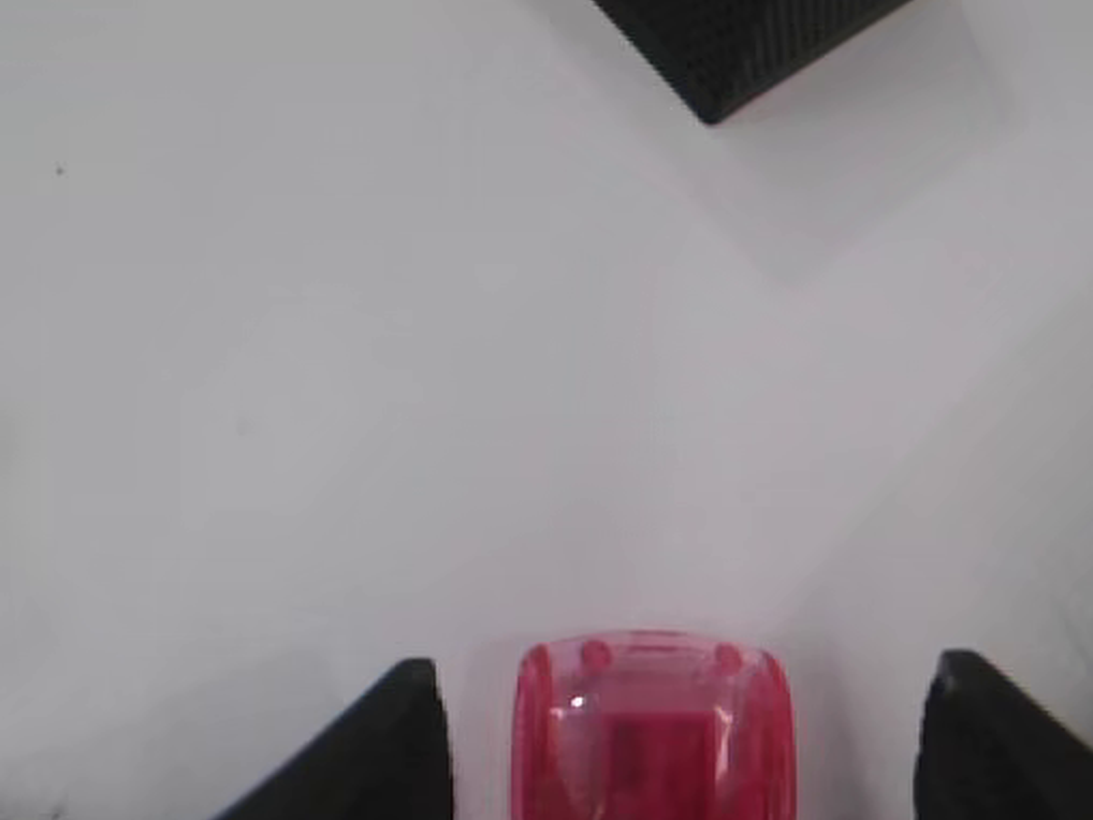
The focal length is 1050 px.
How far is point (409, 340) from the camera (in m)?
0.17
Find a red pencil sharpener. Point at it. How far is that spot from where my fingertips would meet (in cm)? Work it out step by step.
Where the fingertips would meet: at (681, 685), depth ≈ 12.1 cm
Red pencil sharpener: at (649, 791), depth ≈ 13.6 cm
Forward = object depth - fingertip depth = 13.6 - 12.1 = 1.5 cm
Right of the fingertips ≈ -0.4 cm
Down from the fingertips ≈ 1.7 cm
Distance = √(forward² + right² + down²) = √(1.5² + (-0.4)² + 1.7²) = 2.3 cm
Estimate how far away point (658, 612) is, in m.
0.16
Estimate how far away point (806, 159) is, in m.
0.20
